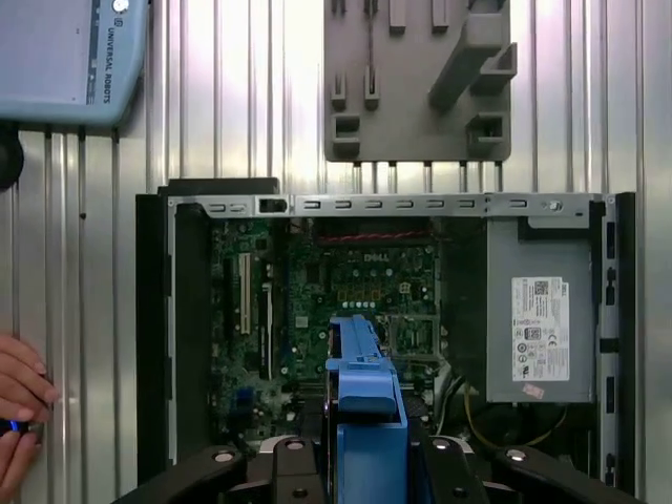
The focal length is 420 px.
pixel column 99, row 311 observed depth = 482 mm
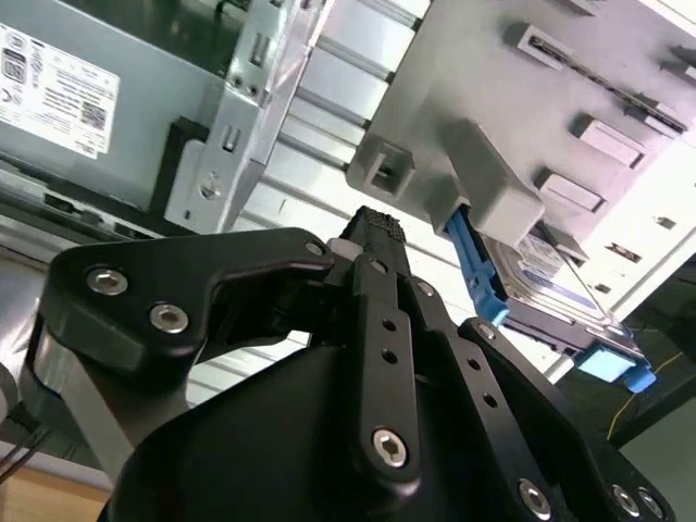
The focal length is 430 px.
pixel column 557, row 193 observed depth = 349 mm
